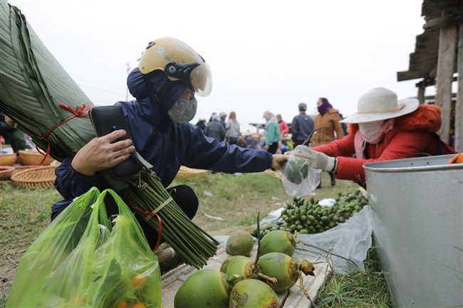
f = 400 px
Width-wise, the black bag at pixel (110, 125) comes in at ten centimetres.
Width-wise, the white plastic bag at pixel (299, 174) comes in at twenty-two centimetres.
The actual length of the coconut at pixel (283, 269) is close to eighteen centimetres.
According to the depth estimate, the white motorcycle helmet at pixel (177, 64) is one hundred forty-six centimetres from the camera.
